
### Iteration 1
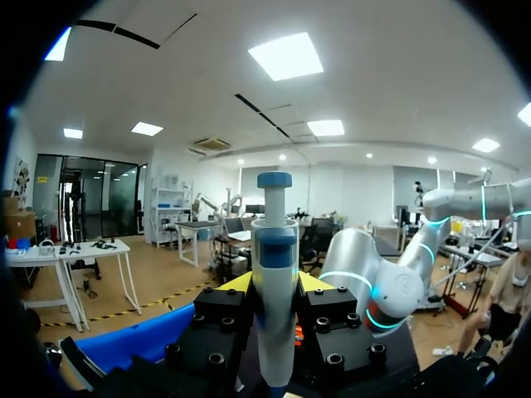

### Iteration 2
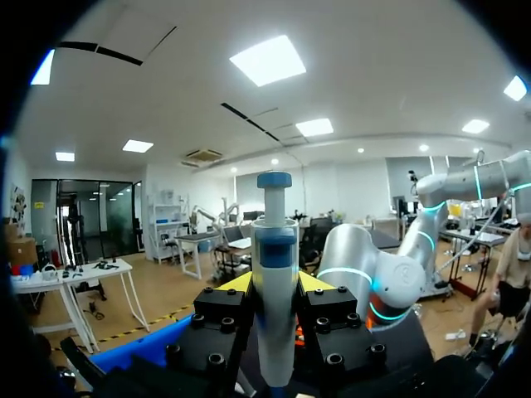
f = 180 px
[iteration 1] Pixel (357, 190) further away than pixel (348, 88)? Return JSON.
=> {"estimate": true}
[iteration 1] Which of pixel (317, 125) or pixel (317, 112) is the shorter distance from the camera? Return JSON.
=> {"estimate": "pixel (317, 112)"}
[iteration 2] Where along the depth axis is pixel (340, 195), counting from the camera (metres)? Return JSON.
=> {"estimate_m": 4.97}
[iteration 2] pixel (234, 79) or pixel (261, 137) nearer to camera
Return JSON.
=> {"estimate": "pixel (234, 79)"}
